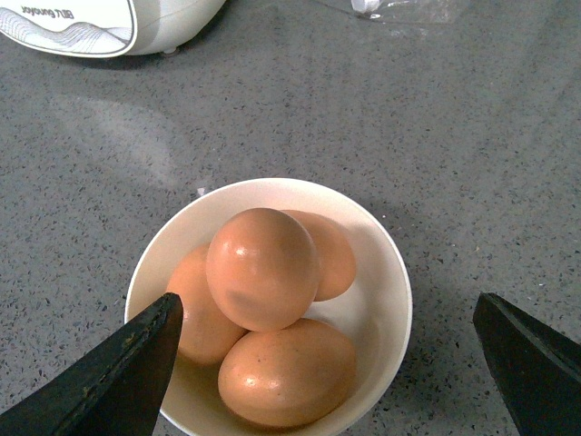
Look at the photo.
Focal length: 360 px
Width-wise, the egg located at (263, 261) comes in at 0.04 m.
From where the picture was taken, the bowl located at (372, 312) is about 0.17 m away.
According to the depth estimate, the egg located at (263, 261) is 0.12 m from the camera.
